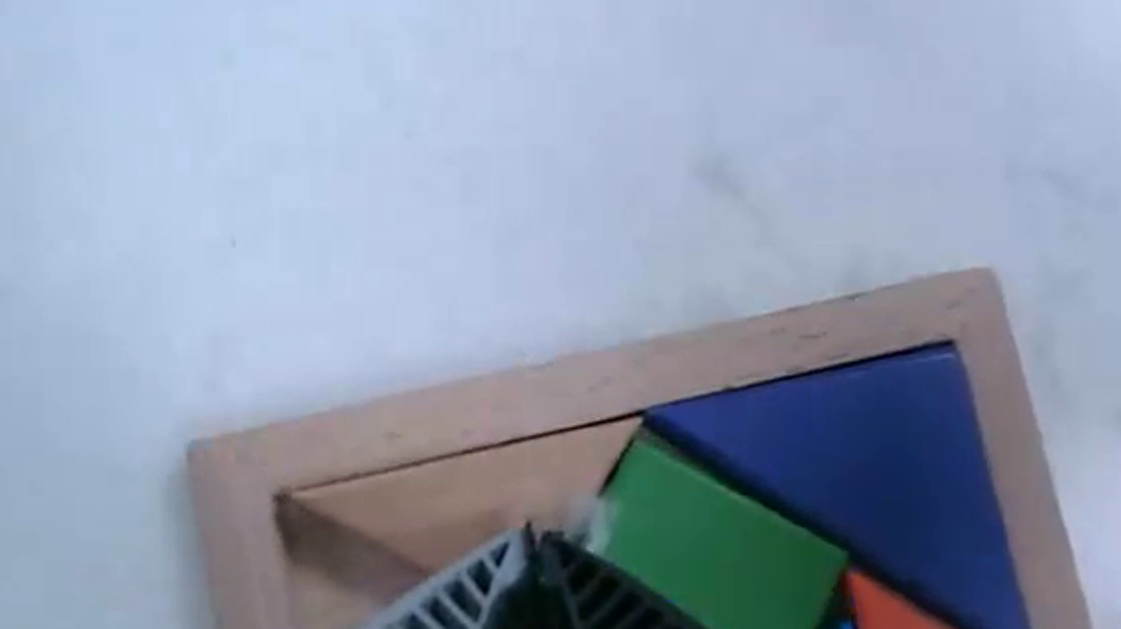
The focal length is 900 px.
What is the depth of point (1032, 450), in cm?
13.4
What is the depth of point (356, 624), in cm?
12.6
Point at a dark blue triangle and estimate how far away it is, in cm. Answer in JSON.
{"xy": [864, 450], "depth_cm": 13.1}
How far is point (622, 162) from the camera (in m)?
0.143
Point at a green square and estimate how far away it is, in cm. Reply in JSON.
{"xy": [750, 574], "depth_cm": 12.8}
